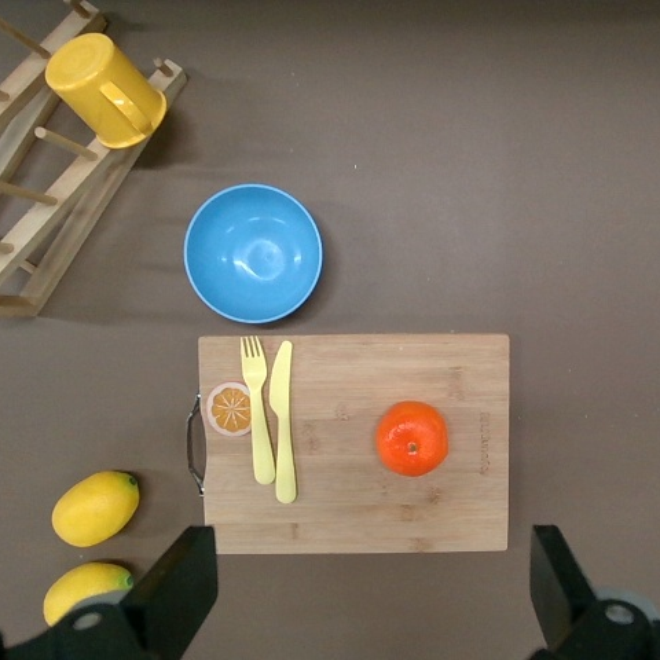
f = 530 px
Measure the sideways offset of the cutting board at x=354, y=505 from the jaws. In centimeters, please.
Left 4.9 centimeters.
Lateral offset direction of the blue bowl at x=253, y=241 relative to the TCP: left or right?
Left.
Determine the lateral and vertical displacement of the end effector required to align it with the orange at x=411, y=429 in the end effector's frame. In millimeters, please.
Right 13 millimeters; down 58 millimeters.
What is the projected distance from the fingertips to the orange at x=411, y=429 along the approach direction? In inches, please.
13.6 inches.
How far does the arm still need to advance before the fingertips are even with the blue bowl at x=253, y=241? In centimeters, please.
40.2 centimeters.
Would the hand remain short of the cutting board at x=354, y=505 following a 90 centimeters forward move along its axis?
Nope.
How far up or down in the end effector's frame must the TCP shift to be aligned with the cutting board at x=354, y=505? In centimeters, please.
Down 15.5 centimeters.
